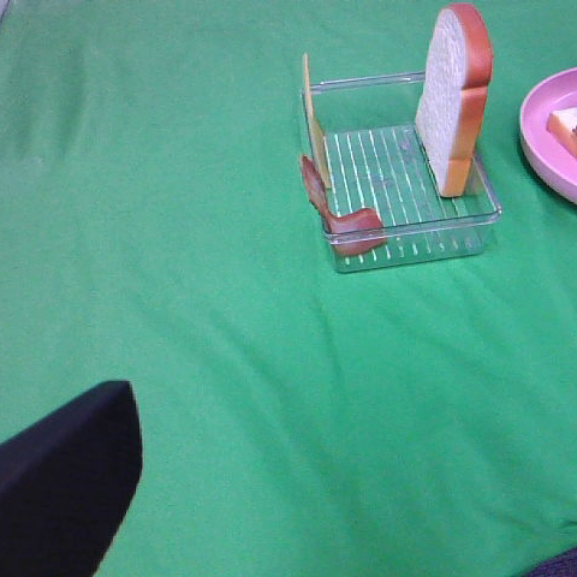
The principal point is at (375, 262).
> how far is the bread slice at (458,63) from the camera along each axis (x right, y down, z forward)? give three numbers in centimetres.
(6.2, -14.8, 44.3)
